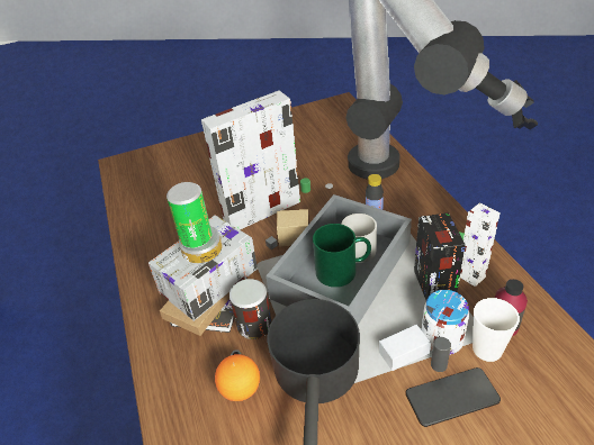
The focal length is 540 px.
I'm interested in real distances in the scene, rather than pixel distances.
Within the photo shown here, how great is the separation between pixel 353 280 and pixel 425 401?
31.4cm

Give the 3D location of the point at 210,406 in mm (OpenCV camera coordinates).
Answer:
(-161, 343, 1012)

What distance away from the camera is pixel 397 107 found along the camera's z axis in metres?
1.392

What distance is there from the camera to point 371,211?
4.179 ft

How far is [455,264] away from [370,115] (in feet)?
1.505

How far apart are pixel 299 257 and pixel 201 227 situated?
28.1cm

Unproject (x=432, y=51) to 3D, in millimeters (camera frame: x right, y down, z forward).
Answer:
(265, -335, 1055)

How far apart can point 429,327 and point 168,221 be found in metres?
0.728

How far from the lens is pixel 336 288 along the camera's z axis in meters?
1.196

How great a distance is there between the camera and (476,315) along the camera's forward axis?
1.019 metres

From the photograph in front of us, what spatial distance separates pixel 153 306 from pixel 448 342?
629 millimetres

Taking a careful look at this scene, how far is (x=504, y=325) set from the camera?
1031 millimetres

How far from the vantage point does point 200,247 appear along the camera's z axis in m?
1.070

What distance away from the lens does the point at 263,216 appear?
4.536 ft

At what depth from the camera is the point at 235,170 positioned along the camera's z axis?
1249 mm

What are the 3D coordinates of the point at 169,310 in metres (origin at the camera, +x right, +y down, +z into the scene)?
(-0.268, 0.185, 1.128)

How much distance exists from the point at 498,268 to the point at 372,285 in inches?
11.80

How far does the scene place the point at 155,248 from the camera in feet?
4.384
